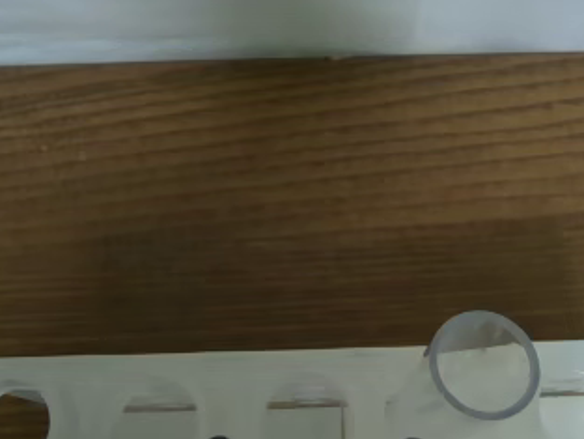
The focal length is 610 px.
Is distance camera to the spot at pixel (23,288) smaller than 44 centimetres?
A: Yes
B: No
A: Yes

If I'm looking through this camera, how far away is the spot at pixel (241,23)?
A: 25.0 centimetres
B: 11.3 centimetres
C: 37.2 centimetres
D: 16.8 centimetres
A: 25.0 centimetres

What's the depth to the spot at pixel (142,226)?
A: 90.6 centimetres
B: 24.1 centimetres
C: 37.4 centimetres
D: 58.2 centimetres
B: 24.1 centimetres

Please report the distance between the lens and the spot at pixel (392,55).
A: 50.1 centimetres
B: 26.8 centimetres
B: 26.8 centimetres

